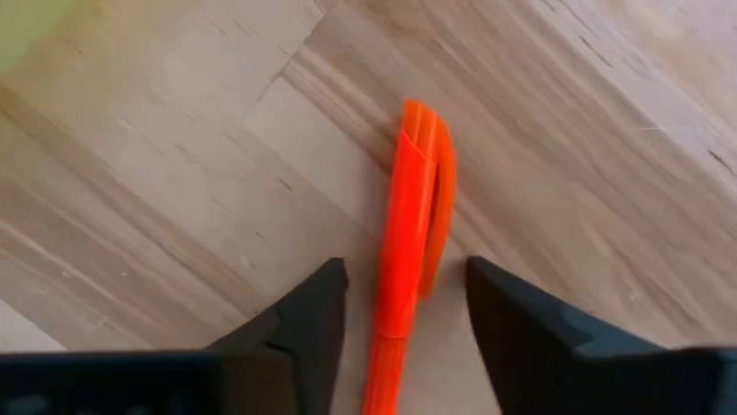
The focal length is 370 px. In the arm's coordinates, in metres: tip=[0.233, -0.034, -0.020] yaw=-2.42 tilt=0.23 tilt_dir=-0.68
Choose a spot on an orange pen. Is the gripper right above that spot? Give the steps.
Orange pen: at (405, 247)
Going straight down, the gripper lands at: (411, 271)
Error right in the picture ≈ -0.002 m
Error up in the picture ≈ 0.011 m
Picture right, in the arm's axes = (cos(yaw), sin(yaw)) = (cos(-2.42), sin(-2.42)) = (-0.751, -0.661)
Picture up, in the arm's axes = (-sin(yaw), cos(yaw)) = (0.661, -0.751)
Move = error right * picture right + error up * picture up = -0.002 * (-0.751, -0.661) + 0.011 * (0.661, -0.751) = (0.009, -0.007) m
Goal = tip + move = (0.233, -0.034) + (0.009, -0.007) = (0.242, -0.041) m
Distance to move = sqrt(0.009^2 + (-0.007)^2) = 0.011 m
Lined up (within 0.02 m)? 0.011 < 0.02, so yes
